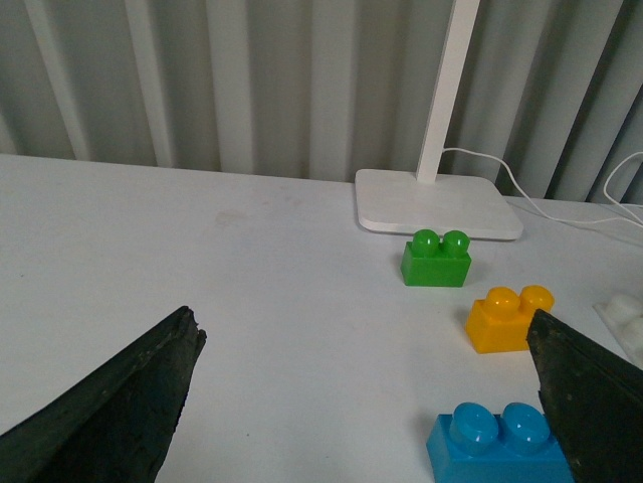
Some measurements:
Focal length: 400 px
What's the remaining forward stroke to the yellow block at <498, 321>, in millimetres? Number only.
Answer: 182
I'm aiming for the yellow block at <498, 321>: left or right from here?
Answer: right
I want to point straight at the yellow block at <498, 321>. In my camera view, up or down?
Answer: down
